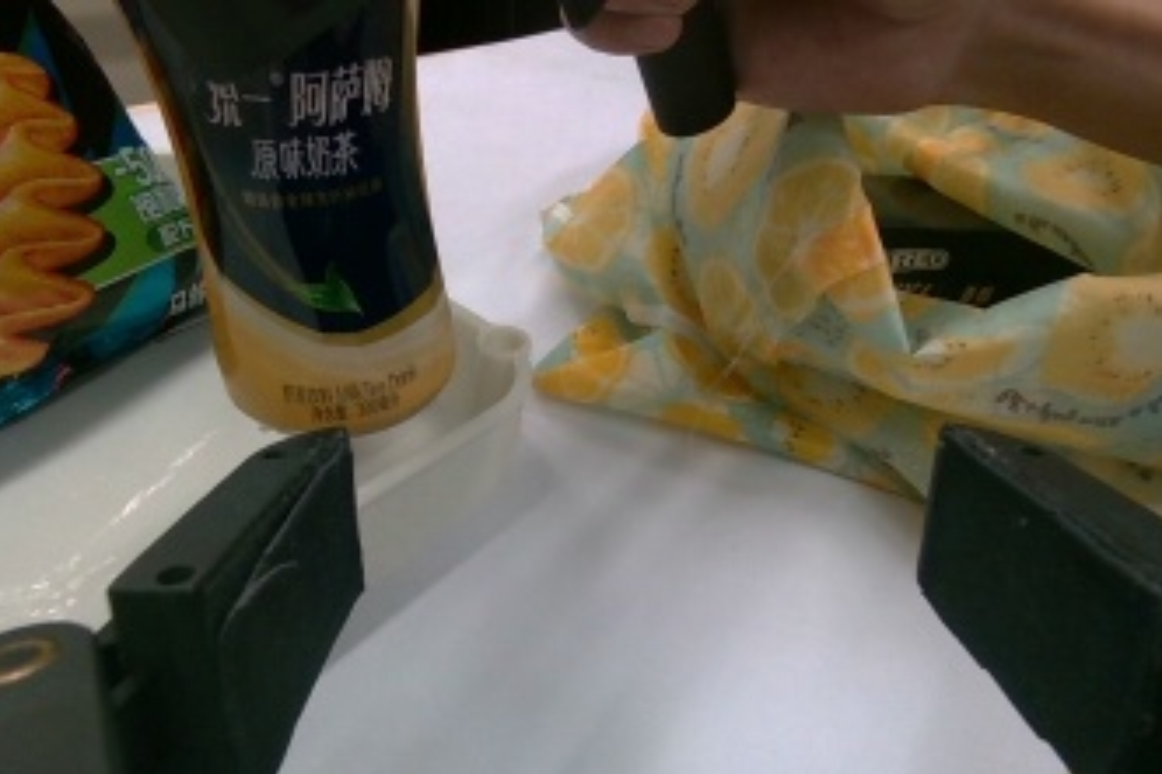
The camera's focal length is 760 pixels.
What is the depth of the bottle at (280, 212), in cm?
15.8
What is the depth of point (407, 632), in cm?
19.8
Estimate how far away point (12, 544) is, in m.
0.20
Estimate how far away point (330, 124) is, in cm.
14.2
